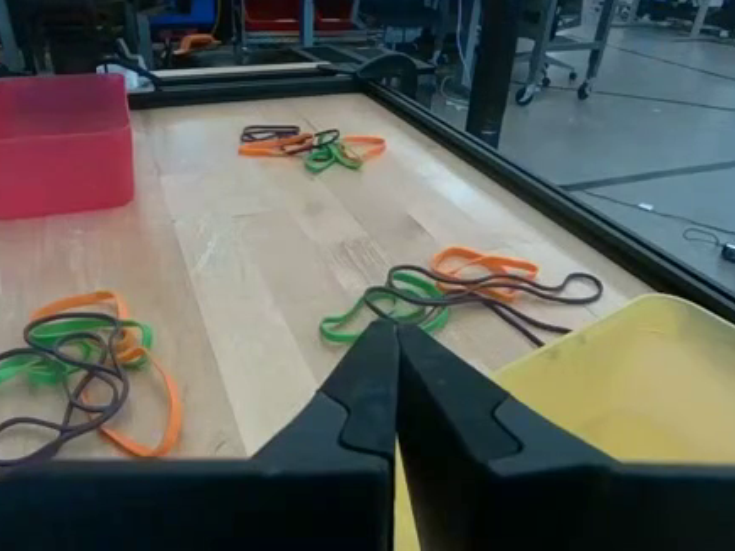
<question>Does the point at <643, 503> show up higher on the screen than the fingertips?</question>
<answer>No.</answer>
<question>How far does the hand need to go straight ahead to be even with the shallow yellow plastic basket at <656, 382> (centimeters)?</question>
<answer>Approximately 13.7 centimeters.</answer>
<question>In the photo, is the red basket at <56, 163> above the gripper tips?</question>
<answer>Yes.</answer>
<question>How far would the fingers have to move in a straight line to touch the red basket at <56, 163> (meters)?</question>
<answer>I'd put it at 0.394 meters.</answer>
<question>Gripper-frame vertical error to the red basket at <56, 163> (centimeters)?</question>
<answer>The gripper should go 2.9 centimeters down.</answer>
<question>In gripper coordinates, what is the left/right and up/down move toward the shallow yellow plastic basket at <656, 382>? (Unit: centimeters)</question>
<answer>It's 14.5 centimeters right and 10.2 centimeters down.</answer>
